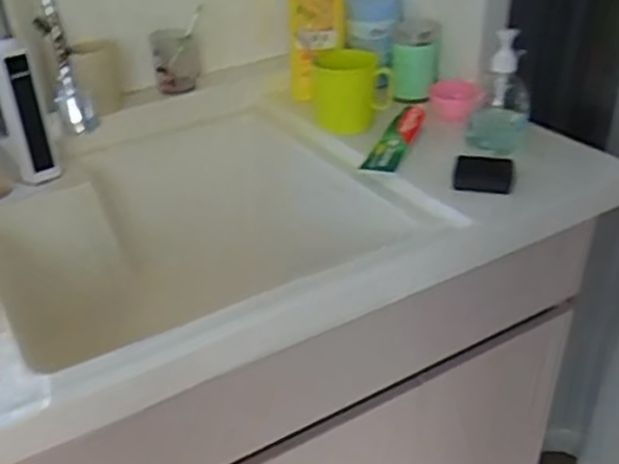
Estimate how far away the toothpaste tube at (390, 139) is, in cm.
103.2
